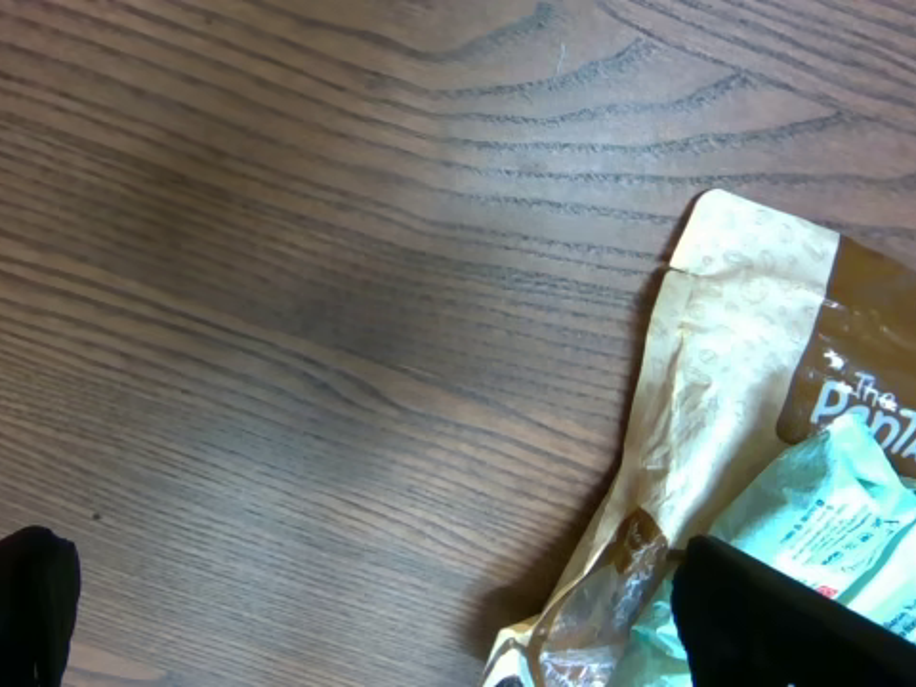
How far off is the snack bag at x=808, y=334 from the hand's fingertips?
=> About 0.169 m.
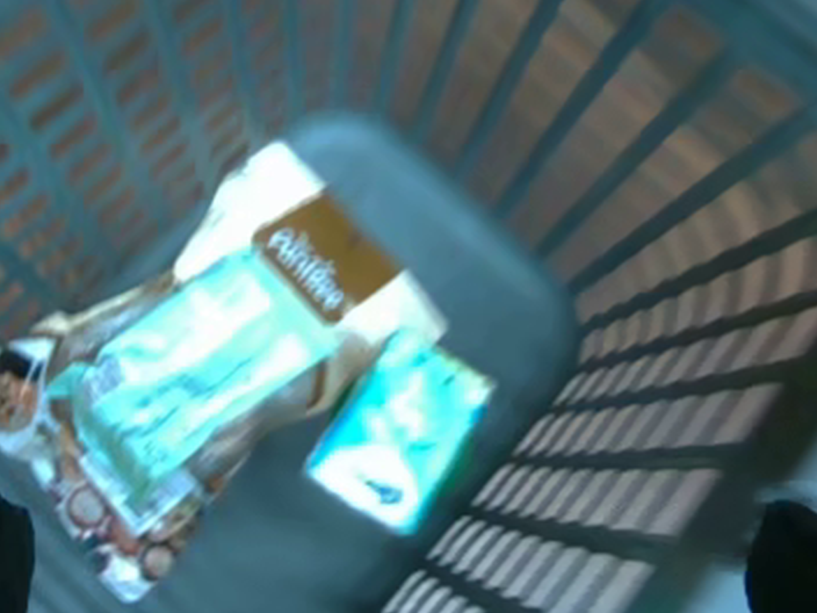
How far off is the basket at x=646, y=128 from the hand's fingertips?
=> About 0.277 m.
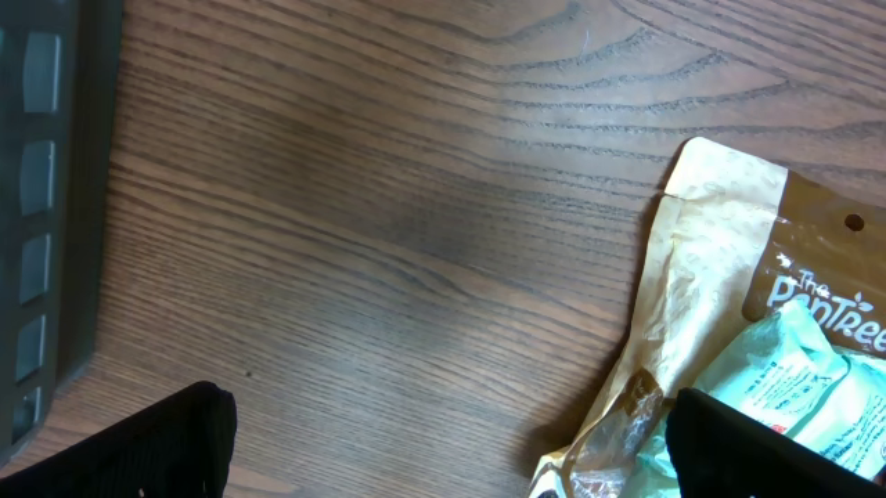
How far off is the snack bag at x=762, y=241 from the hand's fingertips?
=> About 0.169 m.
